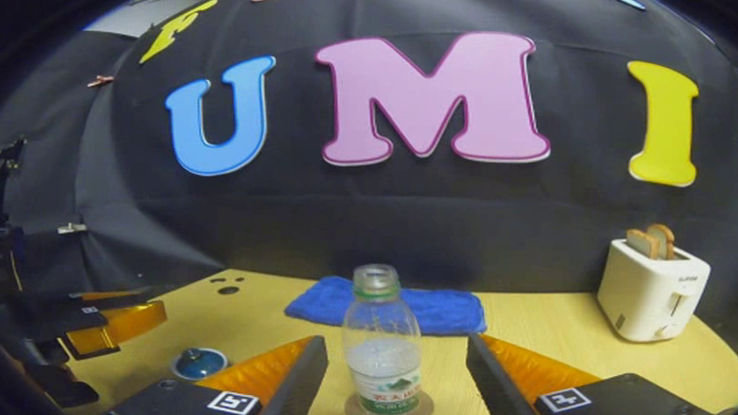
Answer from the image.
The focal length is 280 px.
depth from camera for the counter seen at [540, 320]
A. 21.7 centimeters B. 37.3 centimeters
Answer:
B
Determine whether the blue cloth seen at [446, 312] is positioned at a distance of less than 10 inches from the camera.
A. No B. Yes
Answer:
A
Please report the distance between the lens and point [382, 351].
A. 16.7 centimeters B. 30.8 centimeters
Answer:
A
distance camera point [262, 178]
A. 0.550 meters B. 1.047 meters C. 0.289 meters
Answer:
A
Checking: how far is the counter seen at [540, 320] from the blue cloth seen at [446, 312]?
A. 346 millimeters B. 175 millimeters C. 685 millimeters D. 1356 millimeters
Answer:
B
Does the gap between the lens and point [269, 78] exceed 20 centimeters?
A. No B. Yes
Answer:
B
